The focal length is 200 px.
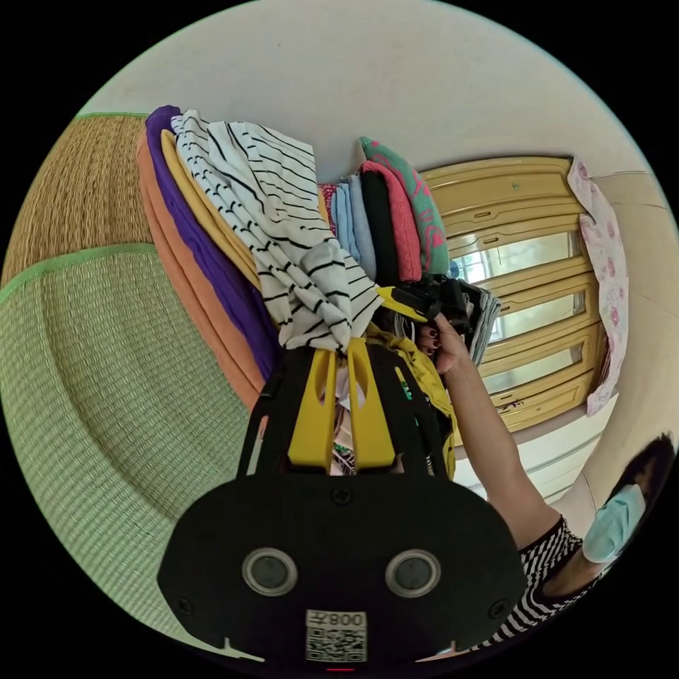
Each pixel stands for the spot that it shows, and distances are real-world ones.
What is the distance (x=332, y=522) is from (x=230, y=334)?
0.656 feet

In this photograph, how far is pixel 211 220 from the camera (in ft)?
0.495

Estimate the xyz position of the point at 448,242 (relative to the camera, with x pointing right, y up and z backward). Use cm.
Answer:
(45.9, 43.9, -72.9)

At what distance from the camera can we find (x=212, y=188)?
0.136 meters

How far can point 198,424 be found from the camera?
195 millimetres

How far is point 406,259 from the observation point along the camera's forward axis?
1.772ft

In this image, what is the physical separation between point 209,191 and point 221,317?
135mm

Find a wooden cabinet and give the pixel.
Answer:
[523, 283]

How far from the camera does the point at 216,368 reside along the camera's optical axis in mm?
241

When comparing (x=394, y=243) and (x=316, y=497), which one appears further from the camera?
(x=394, y=243)

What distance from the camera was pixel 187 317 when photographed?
0.707ft

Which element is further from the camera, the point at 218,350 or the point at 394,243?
the point at 394,243

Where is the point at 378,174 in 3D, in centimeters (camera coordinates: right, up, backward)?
(10.1, 48.2, -44.0)

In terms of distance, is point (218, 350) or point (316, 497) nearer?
point (316, 497)

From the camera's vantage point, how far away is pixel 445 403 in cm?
32.6

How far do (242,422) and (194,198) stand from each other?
0.280m

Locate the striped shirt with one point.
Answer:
(283,233)

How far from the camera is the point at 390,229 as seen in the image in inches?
20.11

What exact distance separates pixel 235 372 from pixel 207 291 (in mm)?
95

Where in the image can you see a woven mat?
(91,339)
